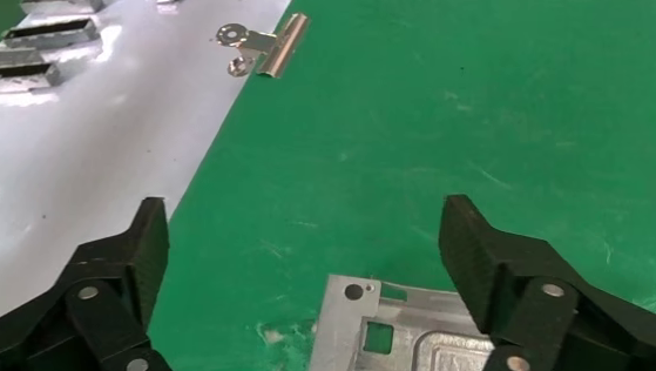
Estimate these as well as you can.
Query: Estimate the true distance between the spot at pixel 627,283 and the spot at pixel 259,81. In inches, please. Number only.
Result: 9.9
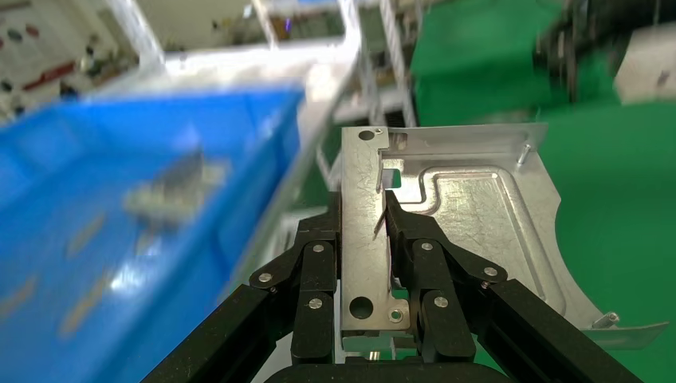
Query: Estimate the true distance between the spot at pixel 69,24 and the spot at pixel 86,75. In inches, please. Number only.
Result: 24.5
